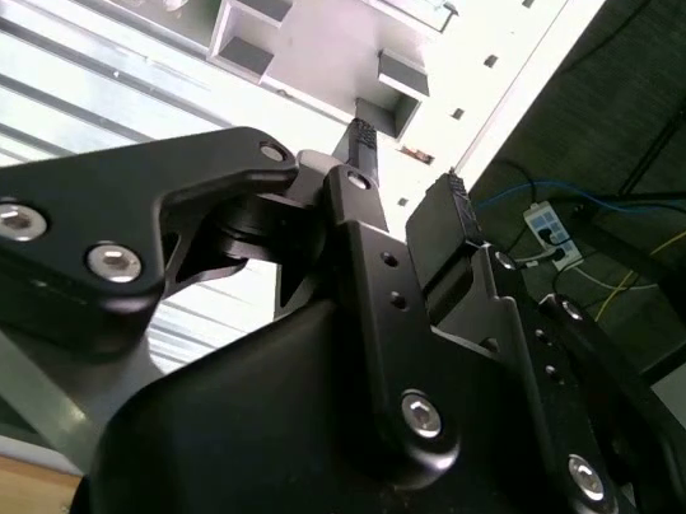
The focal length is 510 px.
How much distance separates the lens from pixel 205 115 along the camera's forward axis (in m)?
0.363

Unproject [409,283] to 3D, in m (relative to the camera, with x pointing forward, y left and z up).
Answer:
(0.093, -0.012, -0.005)

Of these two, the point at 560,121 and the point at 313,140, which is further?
the point at 560,121

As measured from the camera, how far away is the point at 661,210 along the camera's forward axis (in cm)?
129.4

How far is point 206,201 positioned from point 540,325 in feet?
0.234

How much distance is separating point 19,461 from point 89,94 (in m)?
0.946

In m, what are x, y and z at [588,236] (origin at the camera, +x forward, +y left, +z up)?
(1.335, -0.662, 0.057)

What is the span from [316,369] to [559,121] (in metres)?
1.275

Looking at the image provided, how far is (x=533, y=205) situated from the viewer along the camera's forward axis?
1.325 metres

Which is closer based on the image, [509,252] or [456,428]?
[456,428]

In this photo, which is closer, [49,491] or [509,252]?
[49,491]

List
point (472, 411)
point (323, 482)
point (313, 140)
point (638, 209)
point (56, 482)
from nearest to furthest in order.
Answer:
1. point (323, 482)
2. point (472, 411)
3. point (313, 140)
4. point (56, 482)
5. point (638, 209)

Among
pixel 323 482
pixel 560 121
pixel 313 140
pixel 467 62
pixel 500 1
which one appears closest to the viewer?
pixel 323 482

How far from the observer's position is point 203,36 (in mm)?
325

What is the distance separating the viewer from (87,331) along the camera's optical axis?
0.220 ft

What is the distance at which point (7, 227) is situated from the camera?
65 mm

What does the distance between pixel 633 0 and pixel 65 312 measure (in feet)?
4.158

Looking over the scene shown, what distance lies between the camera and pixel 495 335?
104mm

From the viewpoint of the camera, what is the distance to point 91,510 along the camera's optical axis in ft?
0.182

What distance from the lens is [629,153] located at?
1.220 m

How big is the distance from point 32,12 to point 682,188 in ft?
4.624

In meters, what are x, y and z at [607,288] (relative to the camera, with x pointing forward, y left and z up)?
(1.459, -0.784, -0.092)

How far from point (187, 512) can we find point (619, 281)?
5.309 ft
